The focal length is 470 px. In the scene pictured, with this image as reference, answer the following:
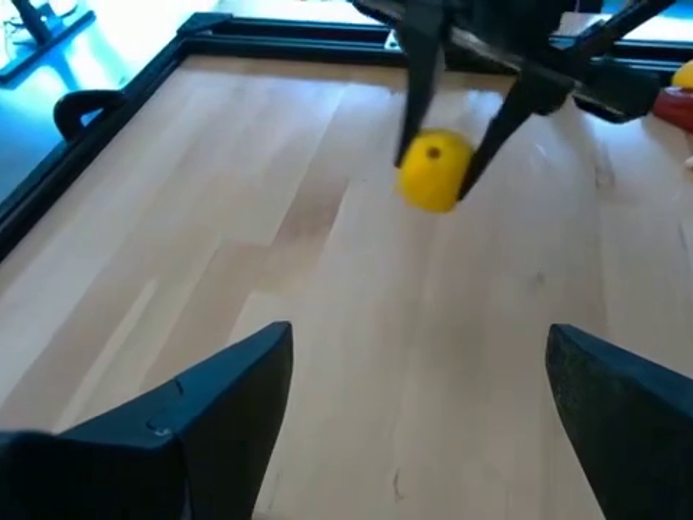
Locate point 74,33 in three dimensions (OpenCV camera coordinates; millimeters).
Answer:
(-1665, -1388, 2990)

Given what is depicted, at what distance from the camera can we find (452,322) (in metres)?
0.360

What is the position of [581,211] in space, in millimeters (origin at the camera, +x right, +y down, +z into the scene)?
(217, -45, 417)

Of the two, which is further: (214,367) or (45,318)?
(45,318)

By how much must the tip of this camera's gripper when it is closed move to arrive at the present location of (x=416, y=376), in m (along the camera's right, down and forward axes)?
(0.033, 0.064, 0.228)

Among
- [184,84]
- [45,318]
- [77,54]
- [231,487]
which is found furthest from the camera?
[77,54]

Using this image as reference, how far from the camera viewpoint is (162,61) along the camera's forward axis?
25.32 inches

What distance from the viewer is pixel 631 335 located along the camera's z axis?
33.5cm

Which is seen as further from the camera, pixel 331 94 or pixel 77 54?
pixel 77 54

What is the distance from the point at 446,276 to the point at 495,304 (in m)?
0.047

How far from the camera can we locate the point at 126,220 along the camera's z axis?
1.556 ft

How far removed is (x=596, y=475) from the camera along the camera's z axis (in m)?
0.087

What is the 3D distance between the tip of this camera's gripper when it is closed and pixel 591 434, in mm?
39

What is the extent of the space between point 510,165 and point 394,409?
11.04 inches

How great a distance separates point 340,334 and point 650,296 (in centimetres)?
24.8

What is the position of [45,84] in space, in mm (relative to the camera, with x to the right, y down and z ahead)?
(-1602, -937, 2609)

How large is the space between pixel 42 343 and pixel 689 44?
0.747m

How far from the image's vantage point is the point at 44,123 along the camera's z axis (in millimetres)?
2361

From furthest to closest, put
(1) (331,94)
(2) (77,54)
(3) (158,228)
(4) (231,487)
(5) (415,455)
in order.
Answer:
(2) (77,54) > (1) (331,94) > (3) (158,228) > (5) (415,455) > (4) (231,487)

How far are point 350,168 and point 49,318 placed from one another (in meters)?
0.302

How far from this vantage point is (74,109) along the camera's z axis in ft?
1.847

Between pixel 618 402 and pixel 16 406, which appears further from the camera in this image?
pixel 16 406

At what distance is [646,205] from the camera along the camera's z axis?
0.413 metres

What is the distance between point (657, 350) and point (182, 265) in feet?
1.289

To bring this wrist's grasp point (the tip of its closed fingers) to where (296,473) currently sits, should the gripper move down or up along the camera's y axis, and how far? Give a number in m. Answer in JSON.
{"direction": "down", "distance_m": 0.119}

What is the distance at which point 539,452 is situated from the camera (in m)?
0.292

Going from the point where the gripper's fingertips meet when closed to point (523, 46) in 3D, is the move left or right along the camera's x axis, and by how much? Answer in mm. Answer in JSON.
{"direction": "right", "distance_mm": 78}
